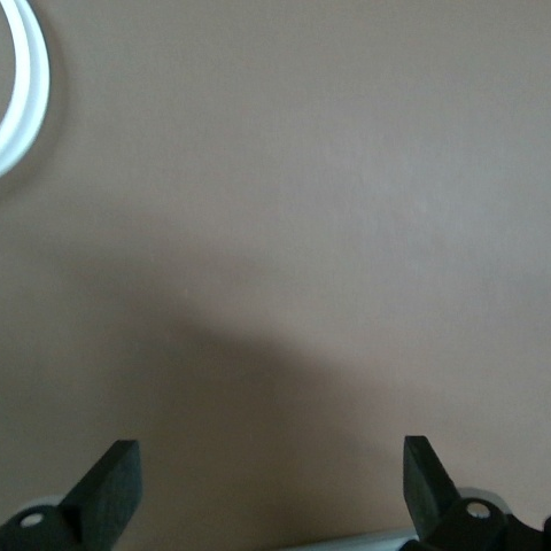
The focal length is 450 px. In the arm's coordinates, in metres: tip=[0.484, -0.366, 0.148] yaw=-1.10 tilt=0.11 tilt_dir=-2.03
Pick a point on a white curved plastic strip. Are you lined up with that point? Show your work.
White curved plastic strip: at (15, 134)
Spot straight below the gripper: (271, 329)
Error right in the picture ≈ -0.154 m
Error up in the picture ≈ 0.133 m
Picture right, in the arm's axes = (cos(yaw), sin(yaw)) = (cos(-1.10), sin(-1.10)) = (0.454, -0.891)
Picture up, in the arm's axes = (-sin(yaw), cos(yaw)) = (0.891, 0.454)
Move = error right × picture right + error up × picture up = -0.154 × (0.454, -0.891) + 0.133 × (0.891, 0.454) = (0.049, 0.198) m
Target = tip + move = (0.484, -0.366) + (0.049, 0.198) = (0.533, -0.168) m
Length of the move = √(0.049² + 0.198²) = 0.204 m
Lined up (within 0.02 m)? 0.204 ≥ 0.02, so no
